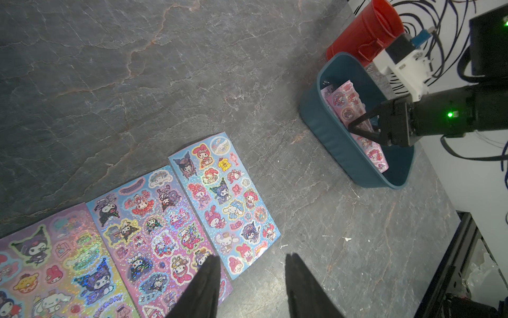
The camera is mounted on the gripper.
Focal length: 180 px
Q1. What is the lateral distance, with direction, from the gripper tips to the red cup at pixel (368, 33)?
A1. right by 8.9 in

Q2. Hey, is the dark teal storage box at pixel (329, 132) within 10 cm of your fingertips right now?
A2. no

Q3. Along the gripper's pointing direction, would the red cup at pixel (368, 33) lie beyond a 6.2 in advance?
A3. yes

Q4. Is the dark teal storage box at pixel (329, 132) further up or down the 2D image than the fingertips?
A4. up

